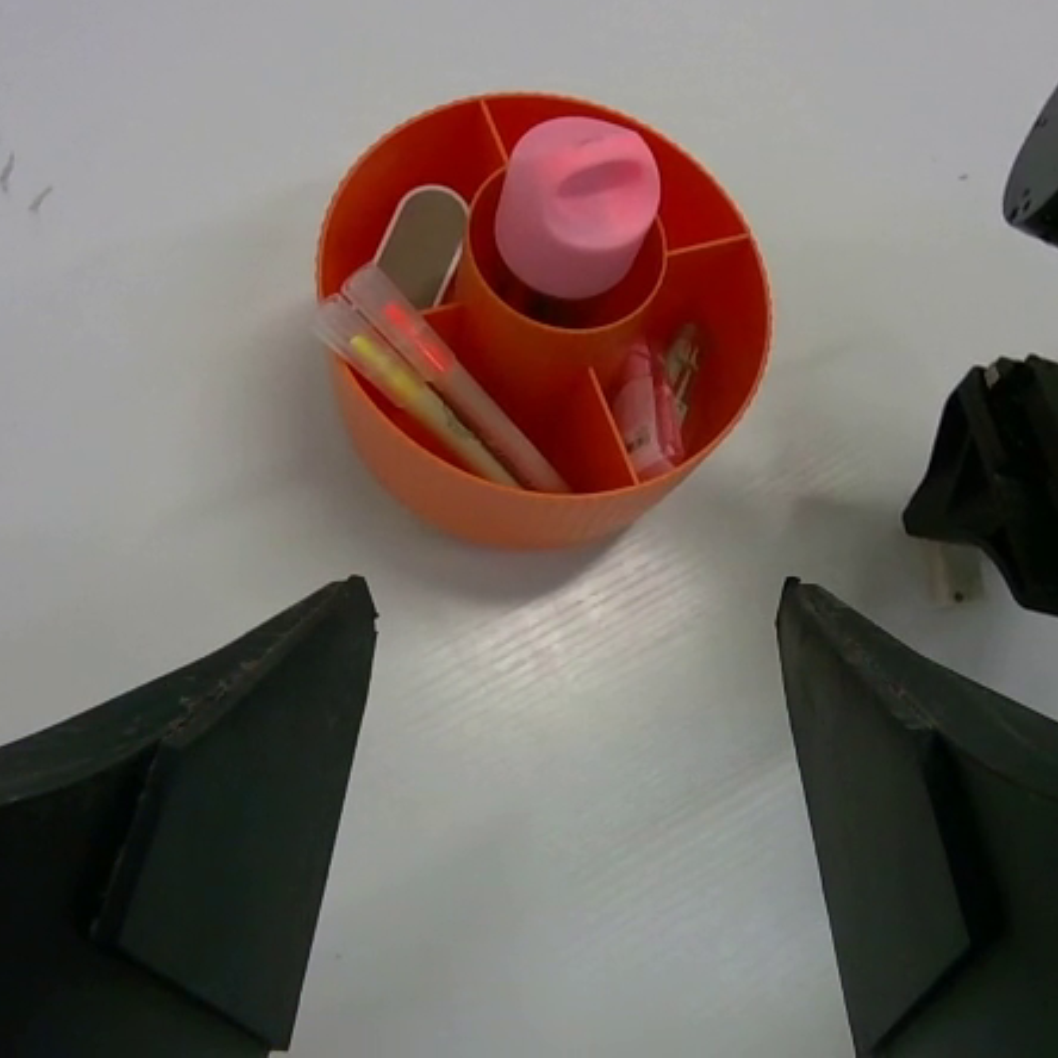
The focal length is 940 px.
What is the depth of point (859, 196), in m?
0.47
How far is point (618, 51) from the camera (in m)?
0.46
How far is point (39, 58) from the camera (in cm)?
39.0
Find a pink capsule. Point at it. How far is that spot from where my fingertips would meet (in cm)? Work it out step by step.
Where the fingertips would meet: pixel (571, 603), depth ≈ 14.9 cm
Pink capsule: pixel (575, 196), depth ≈ 25.3 cm
Forward = object depth - fingertip depth = 25.3 - 14.9 = 10.4 cm
Right of the fingertips ≈ -0.4 cm
Down from the fingertips ≈ -9.7 cm
Straight-line distance = sqrt(forward^2 + right^2 + down^2) = sqrt(10.4^2 + (-0.4)^2 + (-9.7)^2) = 14.2 cm
